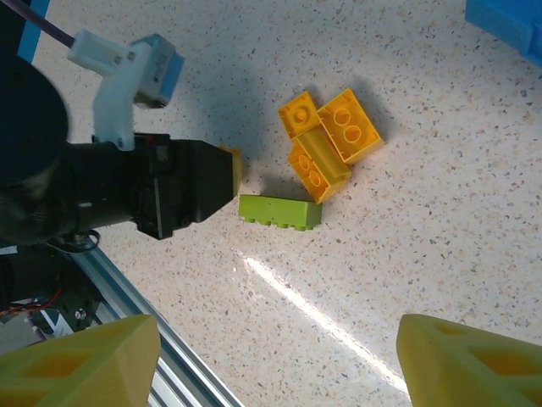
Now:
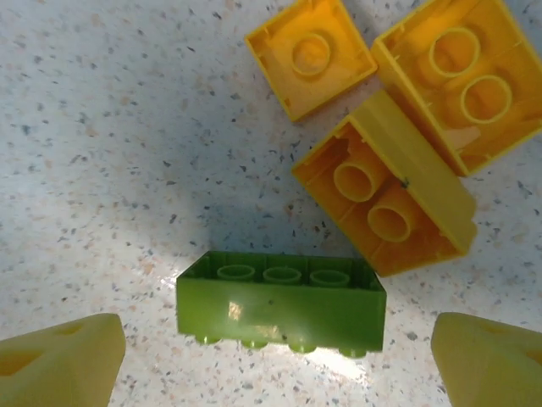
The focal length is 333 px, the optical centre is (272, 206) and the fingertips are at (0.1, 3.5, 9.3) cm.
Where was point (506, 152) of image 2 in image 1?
[357, 153]
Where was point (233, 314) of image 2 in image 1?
[257, 208]
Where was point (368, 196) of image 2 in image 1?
[306, 167]
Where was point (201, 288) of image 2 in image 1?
[248, 198]
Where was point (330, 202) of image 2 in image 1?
[299, 171]
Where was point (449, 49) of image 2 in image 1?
[341, 115]
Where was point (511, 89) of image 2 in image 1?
[361, 131]
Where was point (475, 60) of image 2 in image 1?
[349, 120]
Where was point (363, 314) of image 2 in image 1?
[300, 210]
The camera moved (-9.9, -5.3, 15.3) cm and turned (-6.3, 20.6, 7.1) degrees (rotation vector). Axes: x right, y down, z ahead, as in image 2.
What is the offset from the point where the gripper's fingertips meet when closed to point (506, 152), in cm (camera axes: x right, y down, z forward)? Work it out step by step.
In image 1: (357, 153)
Lens distortion: small
With the camera's turn undone = (357, 153) rotated by (6.3, -20.6, -7.1) degrees = (227, 113)
Shift in x = 227 − 506 = -279 px
Pixels from centre = 227 − 272 = -45 px
Depth = (focal length × move right − pixels from centre × move ahead) / shift = (333 × (-9.9) − (-45) × 15.3) / (-279) = (-3296.7 − (-688.5)) / (-279) = -2608.2 / (-279) = 9.3 cm
Right of the camera ≈ 6.7 cm
Down from the camera ≈ -1.6 cm
From the fingertips = (right, down, depth) − fingertips = (6.7, -1.6, 9.3) − (0.1, 3.5, 9.3) = (6.6, -5.1, 0.0) cm
Would the fingertips close on that exact spot? no
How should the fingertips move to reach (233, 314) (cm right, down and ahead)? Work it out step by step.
In image 1: (257, 208)
Lens distortion: small
With the camera's turn undone = (257, 208) rotated by (6.3, -20.6, -7.1) degrees = (127, 179)
Shift in y = 179 − 314 = -135 px
Pixels from centre = 179 − 206 = -27 px
Depth = (focal length × move down − pixels from centre × move ahead) / shift = (333 × (-5.3) − (-27) × 15.3) / (-135) = (-1764.9 − (-413.1)) / (-135) = -1351.8 / (-135) = 10.0 cm
Right of the camera = (x − centre x) × depth / focal length = (233 − 272) × 10.0 / 333 = -1.2 cm
Down from the camera = (y − centre y) × depth / focal length = (314 − 206) × 10.0 / 333 = 3.2 cm
From the fingertips = (right, down, depth) − fingertips = (-1.2, 3.2, 10.0) − (0.1, 3.5, 9.3) = (-1.3, -0.3, 0.7) cm
Would the fingertips close on that exact spot? maybe
